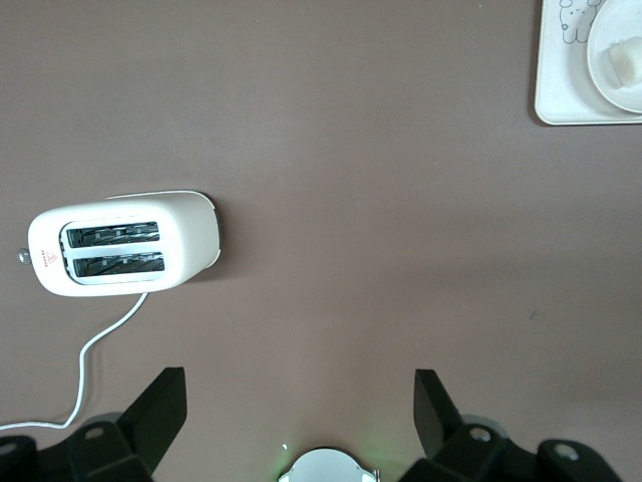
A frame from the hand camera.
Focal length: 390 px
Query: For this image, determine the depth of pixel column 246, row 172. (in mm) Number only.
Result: 653
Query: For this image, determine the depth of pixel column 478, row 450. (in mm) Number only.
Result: 98
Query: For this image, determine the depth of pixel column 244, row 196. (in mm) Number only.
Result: 661
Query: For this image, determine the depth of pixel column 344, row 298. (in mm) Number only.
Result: 686
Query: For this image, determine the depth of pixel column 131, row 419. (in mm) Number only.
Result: 116
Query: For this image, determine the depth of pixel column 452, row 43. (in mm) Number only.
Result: 601
